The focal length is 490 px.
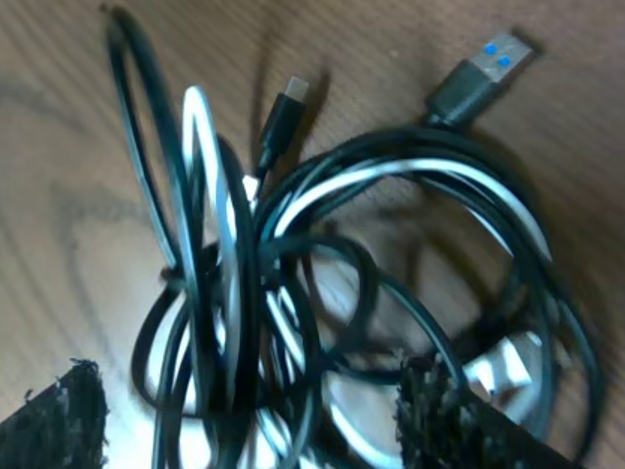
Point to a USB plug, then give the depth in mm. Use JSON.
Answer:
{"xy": [486, 72], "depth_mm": 154}

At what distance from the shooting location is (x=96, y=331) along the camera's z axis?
20.5 centimetres

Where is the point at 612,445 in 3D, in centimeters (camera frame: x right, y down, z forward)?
(8.9, 6.3, 15.9)

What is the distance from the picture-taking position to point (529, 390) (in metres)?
0.157

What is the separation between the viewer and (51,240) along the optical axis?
0.688 feet

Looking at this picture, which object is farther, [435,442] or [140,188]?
[140,188]

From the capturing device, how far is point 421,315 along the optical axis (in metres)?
0.161

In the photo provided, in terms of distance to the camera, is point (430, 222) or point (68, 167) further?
point (68, 167)

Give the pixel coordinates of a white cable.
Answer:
[198,141]

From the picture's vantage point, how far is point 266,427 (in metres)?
0.168

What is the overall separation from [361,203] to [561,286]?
2.57 inches

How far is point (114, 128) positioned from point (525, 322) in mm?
170

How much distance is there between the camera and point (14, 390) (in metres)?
0.218

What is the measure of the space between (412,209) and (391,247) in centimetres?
1.5

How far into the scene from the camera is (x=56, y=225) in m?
0.209

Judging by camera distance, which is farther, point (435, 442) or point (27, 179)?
point (27, 179)

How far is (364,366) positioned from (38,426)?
0.120 meters

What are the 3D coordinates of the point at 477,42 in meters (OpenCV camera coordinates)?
(0.052, -0.062, 0.164)

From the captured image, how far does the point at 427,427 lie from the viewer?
84 millimetres
